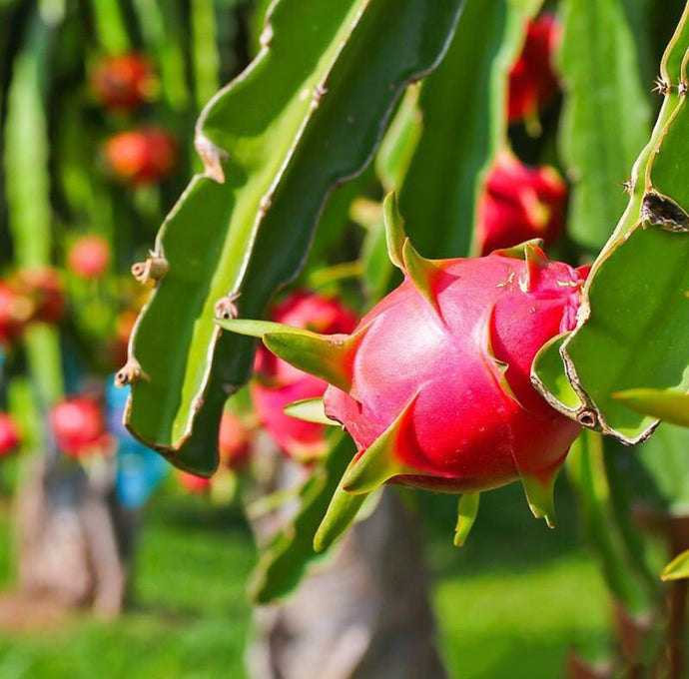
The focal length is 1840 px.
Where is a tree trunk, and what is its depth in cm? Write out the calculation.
Pixel: (71, 537)
Edges: (51, 461), (101, 615)
Size in the image = sqrt((101 - 51)^2 + (615 - 461)^2) = 162 px
Physical size ≈ 32.0 cm
Depth = focal length * physical size / size in the image = 1840 * 32.0 / 162 = 363.5 cm
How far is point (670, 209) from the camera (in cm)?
77.9
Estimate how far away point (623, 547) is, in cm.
112.5
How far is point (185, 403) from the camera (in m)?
0.903
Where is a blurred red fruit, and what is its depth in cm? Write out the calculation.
Pixel: (293, 378)
Edges: (283, 450), (311, 293)
Size in the image = sqrt((311 - 283)^2 + (450 - 293)^2) = 159 px
Physical size ≈ 9.7 cm
Depth = focal length * physical size / size in the image = 1840 * 9.7 / 159 = 112.3 cm
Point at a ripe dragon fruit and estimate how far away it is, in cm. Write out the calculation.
Pixel: (445, 373)
Edges: (224, 326), (571, 329)
Size in the image = sqrt((571 - 224)^2 + (329 - 326)^2) = 347 px
Physical size ≈ 14.4 cm
Depth = focal length * physical size / size in the image = 1840 * 14.4 / 347 = 76.4 cm
